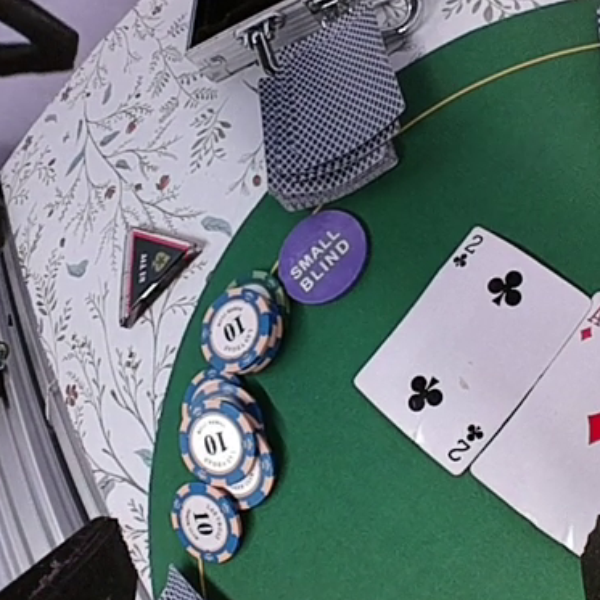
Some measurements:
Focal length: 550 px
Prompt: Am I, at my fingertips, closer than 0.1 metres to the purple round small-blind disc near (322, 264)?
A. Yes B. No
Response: B

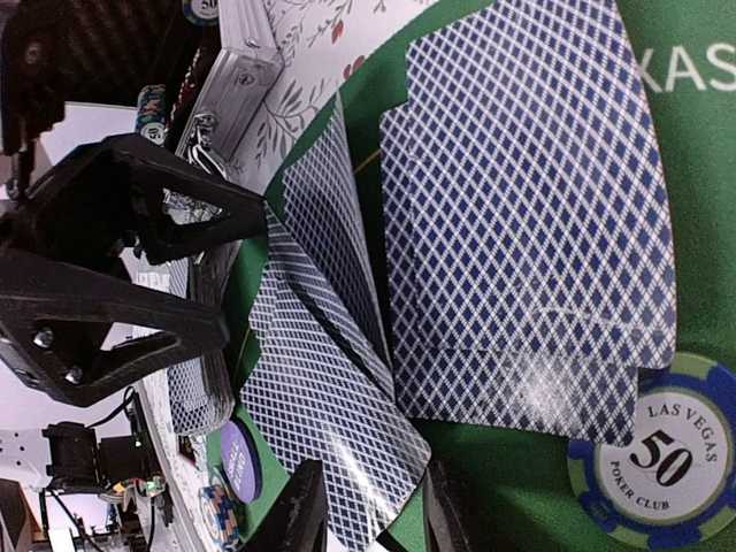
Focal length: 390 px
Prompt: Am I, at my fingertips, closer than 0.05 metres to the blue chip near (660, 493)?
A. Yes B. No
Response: B

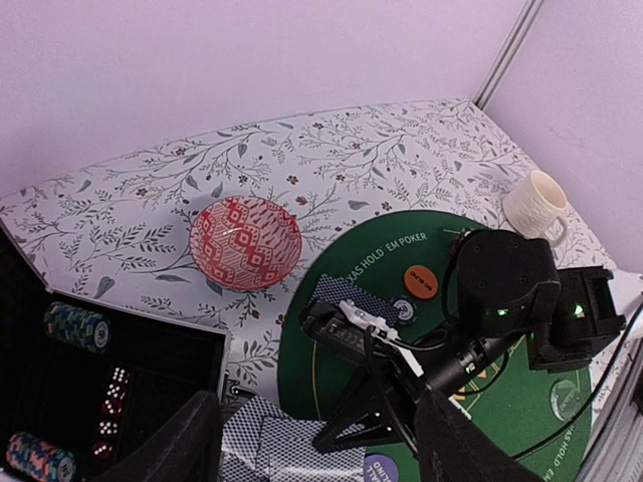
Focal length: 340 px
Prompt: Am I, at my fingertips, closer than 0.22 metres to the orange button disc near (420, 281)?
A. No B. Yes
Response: A

